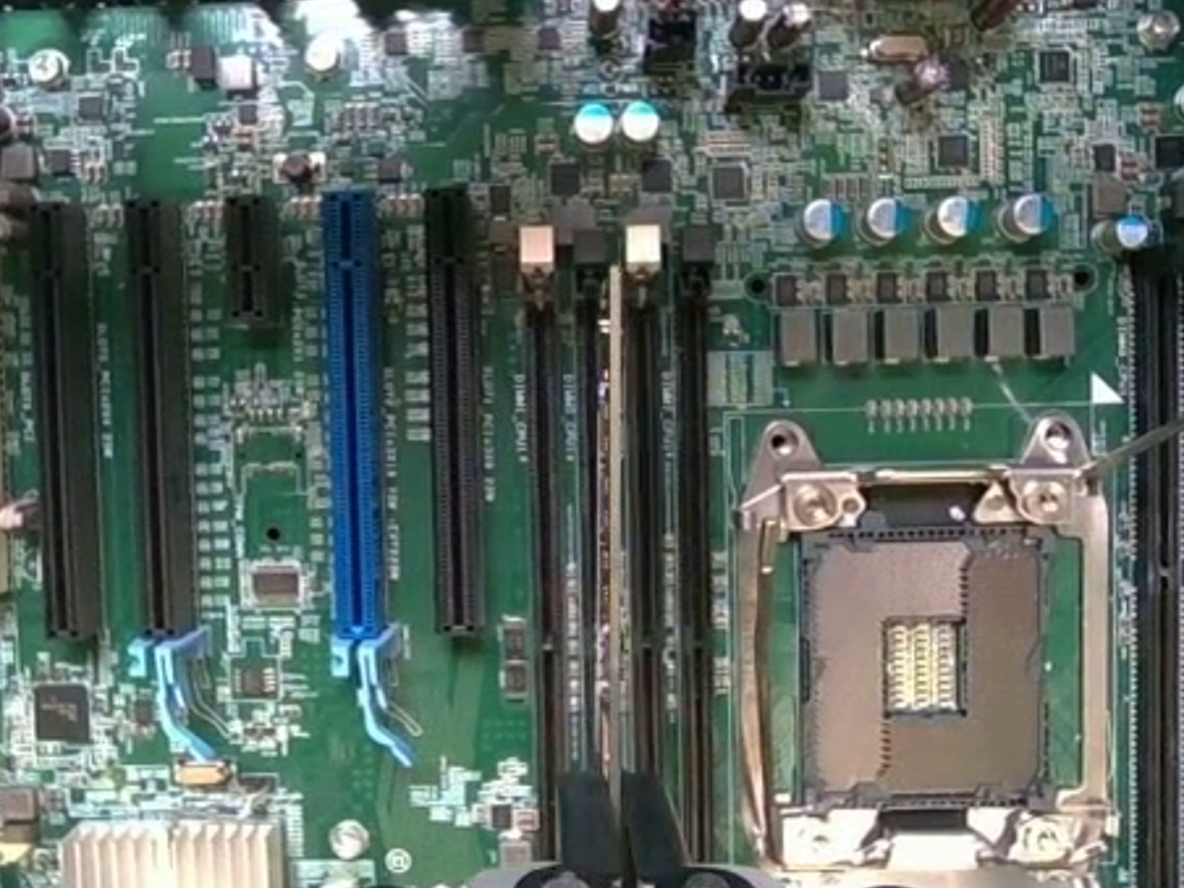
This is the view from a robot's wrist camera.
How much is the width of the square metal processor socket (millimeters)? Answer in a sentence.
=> The true width of the square metal processor socket is 49 millimeters.
